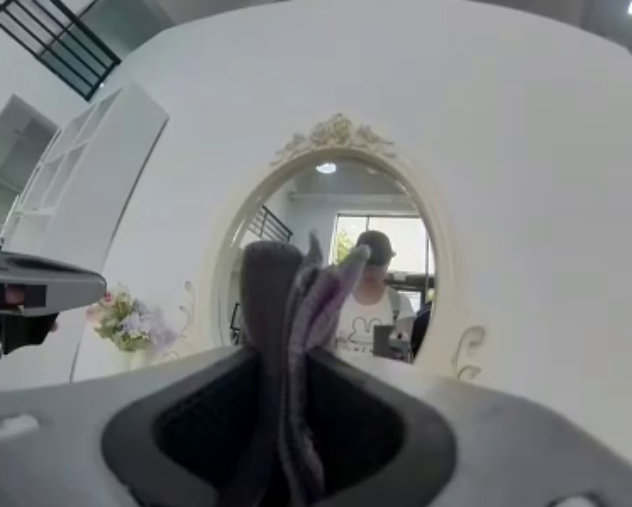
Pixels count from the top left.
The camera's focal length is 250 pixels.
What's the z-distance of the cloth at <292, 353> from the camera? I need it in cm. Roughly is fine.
~11 cm
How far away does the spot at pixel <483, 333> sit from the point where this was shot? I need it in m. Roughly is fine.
~0.37 m
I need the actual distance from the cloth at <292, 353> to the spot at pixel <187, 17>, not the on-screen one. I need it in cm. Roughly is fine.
~500 cm
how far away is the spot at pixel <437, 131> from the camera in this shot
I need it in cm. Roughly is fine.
~51 cm
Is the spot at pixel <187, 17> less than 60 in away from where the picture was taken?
no
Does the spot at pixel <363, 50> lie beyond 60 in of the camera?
no
